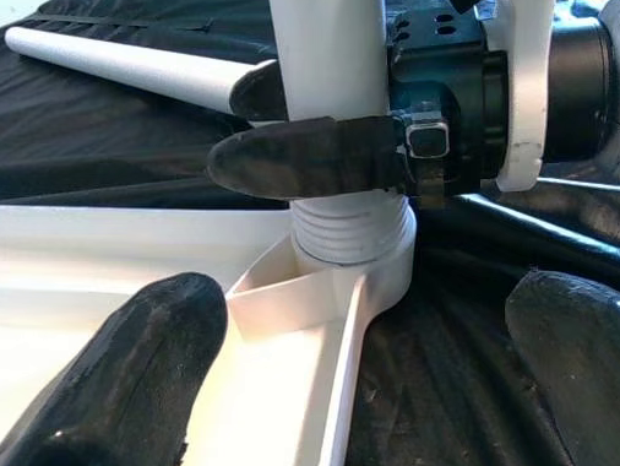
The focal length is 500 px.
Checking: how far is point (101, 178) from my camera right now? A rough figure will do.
From the lens, point (101, 178) is about 29 centimetres away.
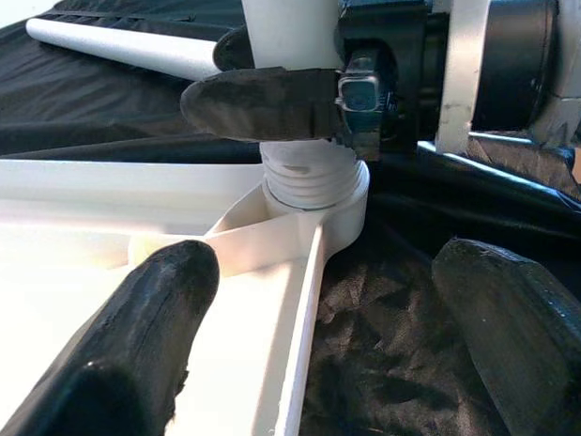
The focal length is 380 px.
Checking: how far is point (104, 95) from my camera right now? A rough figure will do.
From the lens, point (104, 95) is about 31 centimetres away.
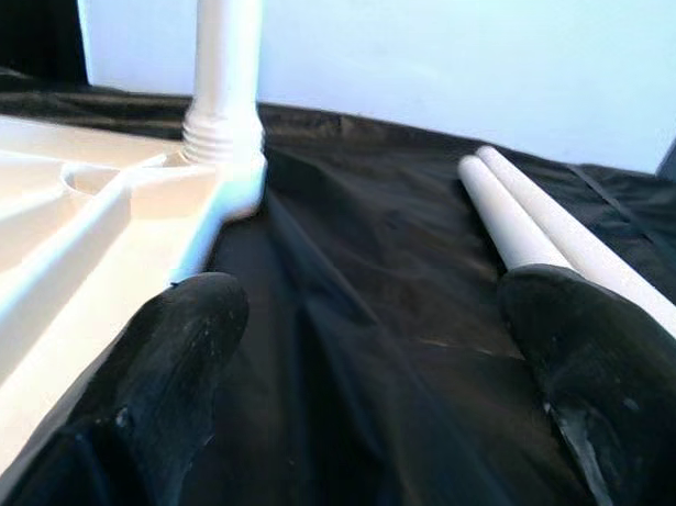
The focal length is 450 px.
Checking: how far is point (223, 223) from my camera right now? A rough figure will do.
From the lens, point (223, 223) is about 26 centimetres away.
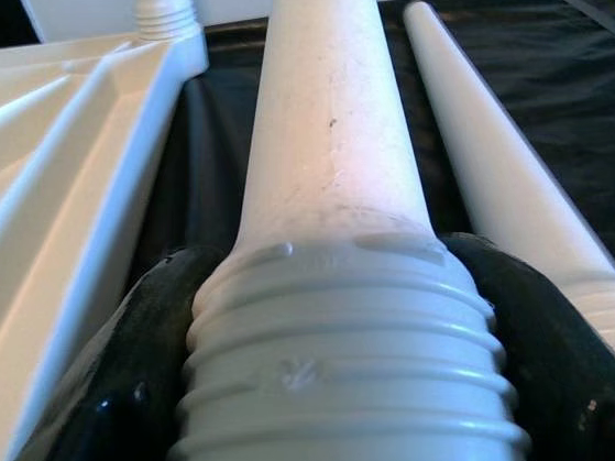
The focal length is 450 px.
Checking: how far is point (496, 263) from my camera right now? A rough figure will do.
From the lens, point (496, 263) is about 7 centimetres away.
